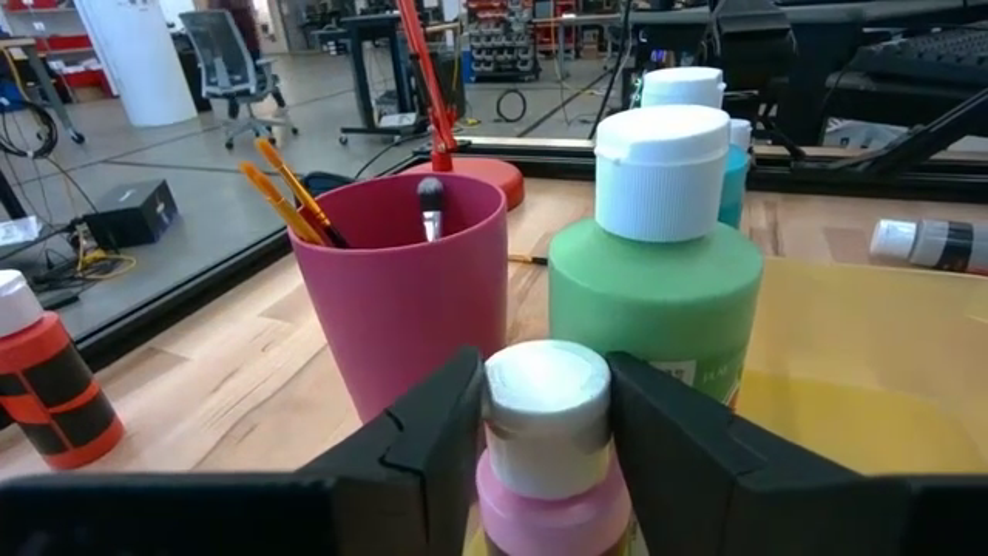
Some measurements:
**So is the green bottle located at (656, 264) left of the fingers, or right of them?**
right

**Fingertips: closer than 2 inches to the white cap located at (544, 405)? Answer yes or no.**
yes

